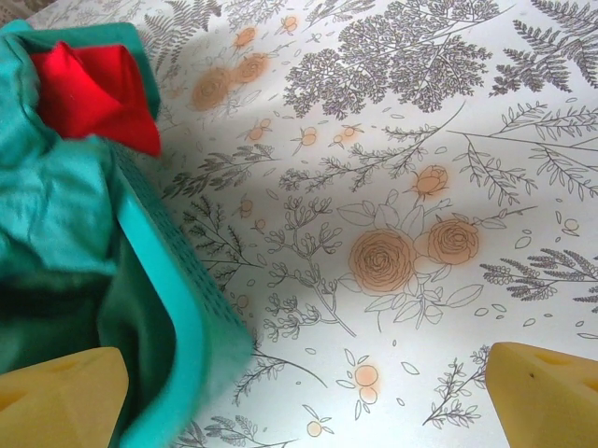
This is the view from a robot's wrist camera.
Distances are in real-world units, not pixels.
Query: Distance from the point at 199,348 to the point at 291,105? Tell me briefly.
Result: Looks like 20.1 cm.
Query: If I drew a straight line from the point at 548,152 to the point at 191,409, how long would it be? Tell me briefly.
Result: Just about 21.4 cm.
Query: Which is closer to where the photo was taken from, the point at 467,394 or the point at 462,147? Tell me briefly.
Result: The nearer one is the point at 467,394.
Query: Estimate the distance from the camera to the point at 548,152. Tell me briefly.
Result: About 19.6 cm.
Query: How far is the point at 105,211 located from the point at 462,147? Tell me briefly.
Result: Roughly 19.4 cm.
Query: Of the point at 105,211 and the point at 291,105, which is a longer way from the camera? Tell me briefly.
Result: The point at 291,105 is the farther one.
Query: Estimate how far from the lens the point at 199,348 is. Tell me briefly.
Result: Roughly 13.7 cm.
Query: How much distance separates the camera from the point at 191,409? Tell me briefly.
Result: Its depth is about 13.3 cm.
